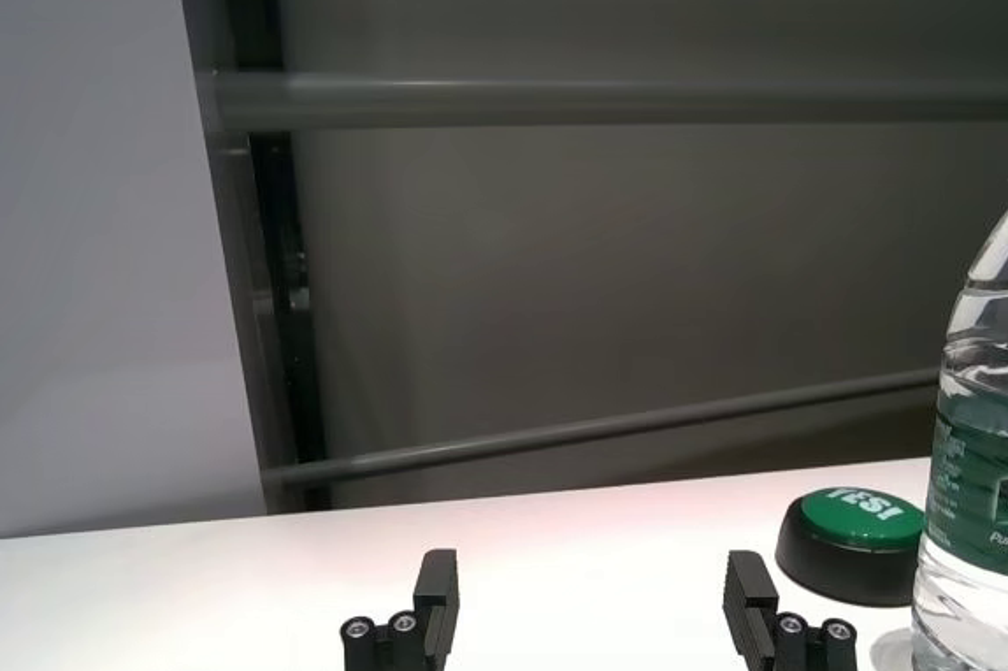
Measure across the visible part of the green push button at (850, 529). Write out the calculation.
Real span ≈ 6.3 cm
Opposite edges: (839, 599), (857, 488)
Span in pixels = √((857 − 839)² + (599 − 488)²) = 112 px
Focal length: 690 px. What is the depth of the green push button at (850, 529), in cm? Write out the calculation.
Depth = focal length × real span ÷ span in pixels = 690 × 6.3 ÷ 112 = 38.8 cm
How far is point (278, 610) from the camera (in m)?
0.391
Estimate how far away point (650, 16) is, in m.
0.850
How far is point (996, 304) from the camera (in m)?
0.242
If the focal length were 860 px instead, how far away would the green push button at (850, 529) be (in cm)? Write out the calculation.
Depth = focal length × real span ÷ span in pixels = 860 × 6.3 ÷ 112 = 48.4 cm
